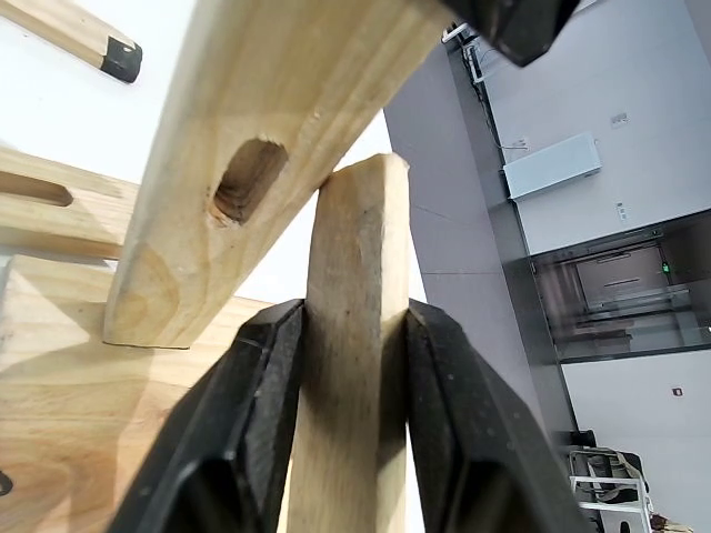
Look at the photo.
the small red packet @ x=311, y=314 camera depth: Not in frame.
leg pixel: x=267, y=134
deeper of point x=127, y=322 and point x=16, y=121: Point x=16, y=121.
